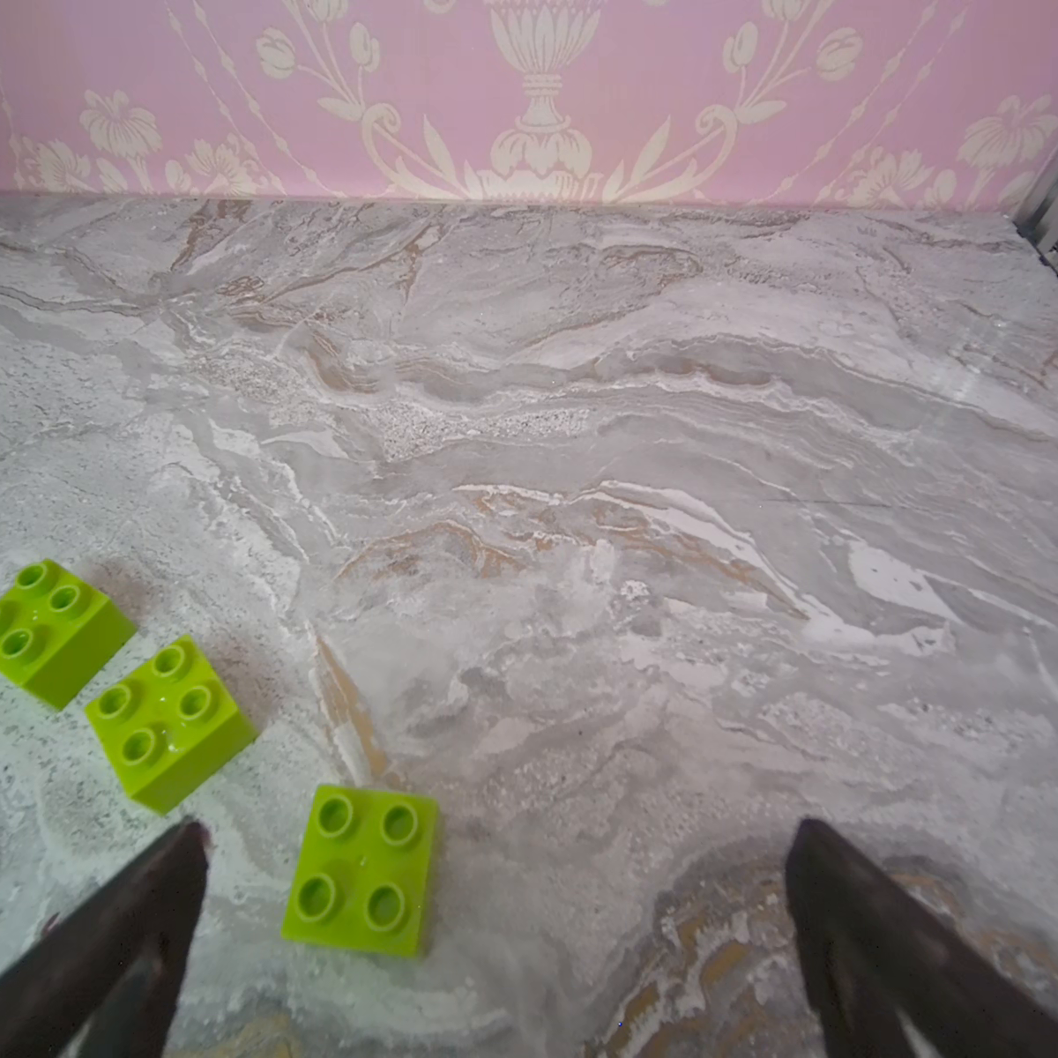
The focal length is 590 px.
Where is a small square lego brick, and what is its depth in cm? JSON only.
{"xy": [365, 861], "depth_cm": 14.1}
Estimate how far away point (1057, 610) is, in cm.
20.1
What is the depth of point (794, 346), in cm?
28.6
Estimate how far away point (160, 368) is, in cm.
28.6
